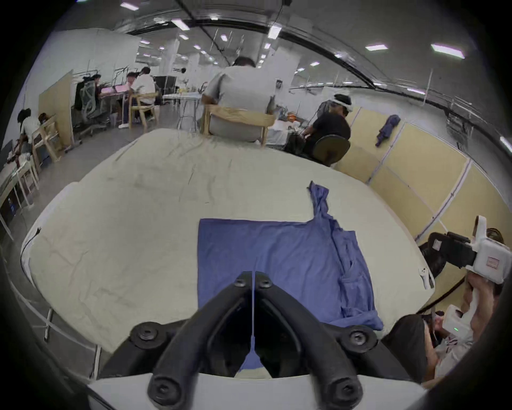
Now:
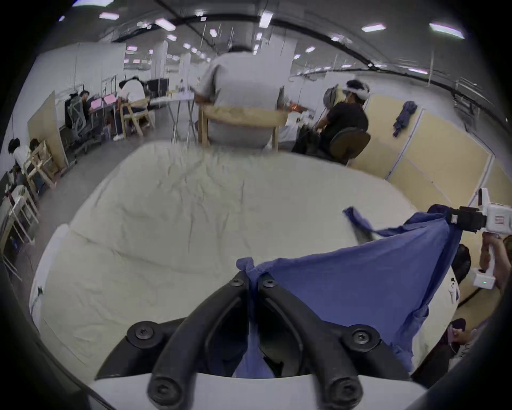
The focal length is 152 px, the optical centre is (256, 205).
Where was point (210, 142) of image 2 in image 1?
[210, 133]
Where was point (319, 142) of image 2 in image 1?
[304, 146]
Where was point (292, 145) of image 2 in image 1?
[281, 148]
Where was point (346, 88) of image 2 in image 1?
[334, 100]
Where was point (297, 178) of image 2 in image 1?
[276, 164]
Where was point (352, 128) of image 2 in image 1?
[334, 135]
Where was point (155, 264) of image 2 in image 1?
[164, 194]
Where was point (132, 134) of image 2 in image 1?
[136, 125]
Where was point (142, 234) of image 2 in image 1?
[156, 179]
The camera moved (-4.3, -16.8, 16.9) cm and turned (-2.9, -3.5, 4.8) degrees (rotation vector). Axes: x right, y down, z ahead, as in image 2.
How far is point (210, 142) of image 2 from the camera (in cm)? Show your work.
Match in image 1: (210, 133)
Lens distortion: too large to triangulate
Depth by eye ~ 81.6 cm
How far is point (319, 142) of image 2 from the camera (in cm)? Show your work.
Match in image 1: (304, 146)
Lens distortion: too large to triangulate
Depth by eye ~ 133.4 cm
